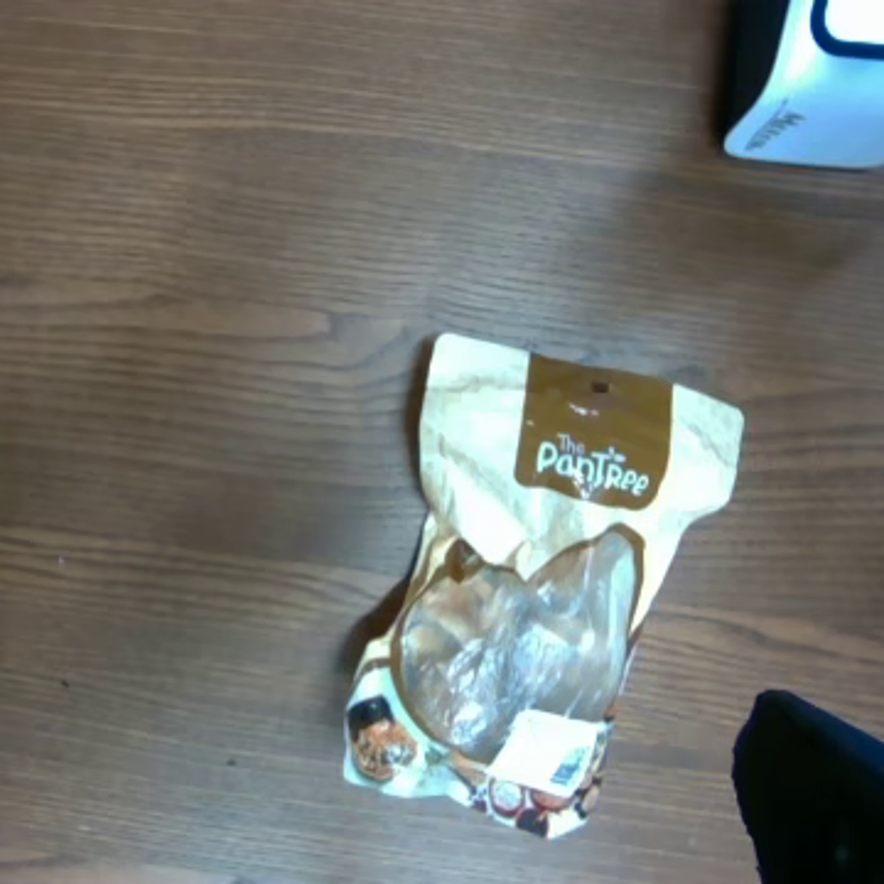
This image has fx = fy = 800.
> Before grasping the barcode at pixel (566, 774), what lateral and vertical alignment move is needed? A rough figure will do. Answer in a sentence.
The end effector points straight at the barcode at pixel (566, 774) after shifting 4 inches right and 9 inches down.
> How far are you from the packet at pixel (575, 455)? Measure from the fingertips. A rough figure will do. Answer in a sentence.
The distance separating the packet at pixel (575, 455) from the fingertips is 11 inches.
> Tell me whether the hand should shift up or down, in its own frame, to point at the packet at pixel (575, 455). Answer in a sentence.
In the tool frame, the vertical direction toward the packet at pixel (575, 455) is down.
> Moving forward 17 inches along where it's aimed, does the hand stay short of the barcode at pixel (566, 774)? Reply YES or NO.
NO
